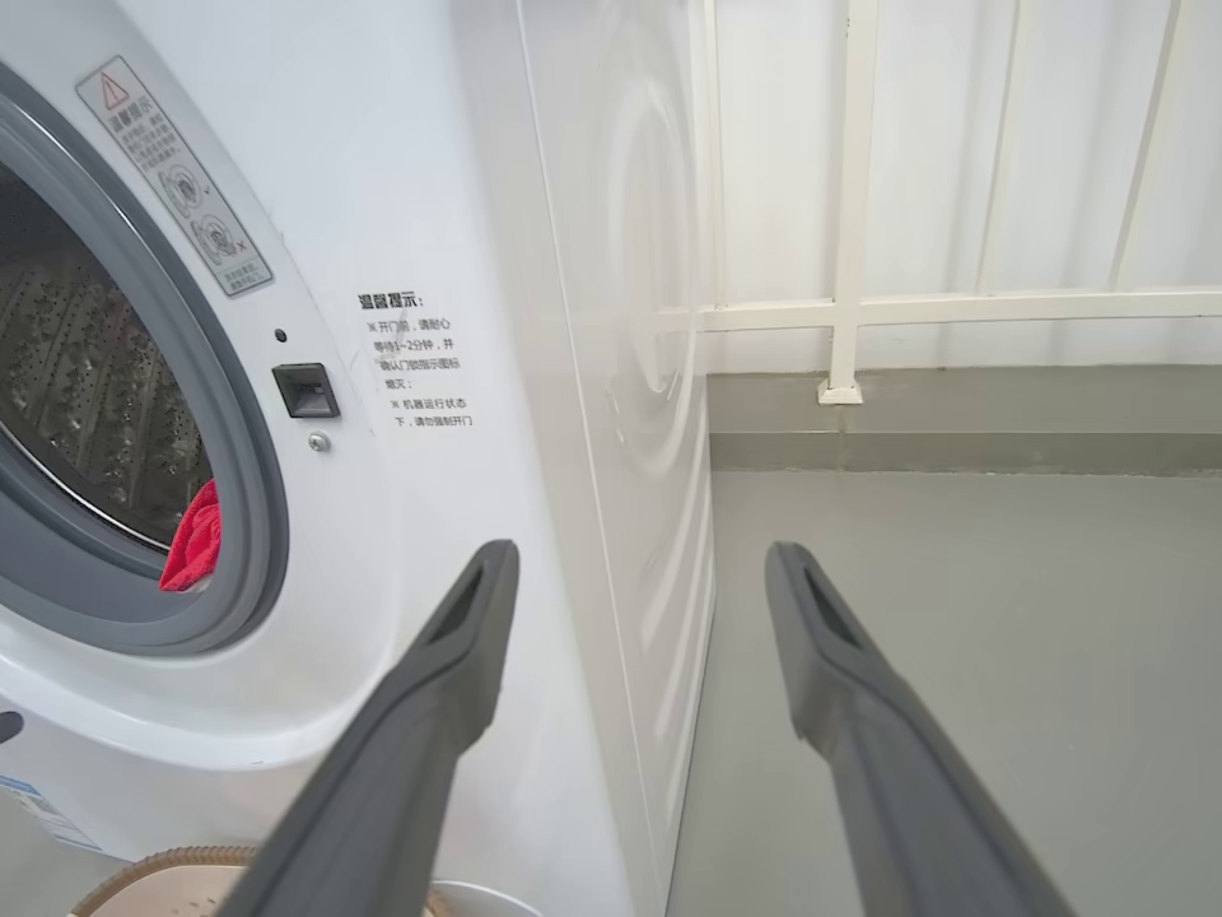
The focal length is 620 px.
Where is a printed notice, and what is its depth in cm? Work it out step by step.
Position in the image: (420, 358)
Edge pixels: (402, 292), (442, 430)
Size in pixels = sqrt((442 - 402)^2 + (430 - 292)^2) = 144 px
Real size: about 4.6 cm
Distance = focal length * real size / size in pixels = 620 * 4.6 / 144 = 19.8 cm
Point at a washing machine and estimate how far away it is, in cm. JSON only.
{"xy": [120, 243], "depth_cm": 22.5}
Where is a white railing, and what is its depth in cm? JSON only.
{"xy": [1189, 301], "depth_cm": 93.6}
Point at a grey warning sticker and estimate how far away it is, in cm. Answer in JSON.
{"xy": [115, 93], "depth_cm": 19.7}
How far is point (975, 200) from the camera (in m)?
1.03
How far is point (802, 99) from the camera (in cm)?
100.1
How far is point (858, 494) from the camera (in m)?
1.01
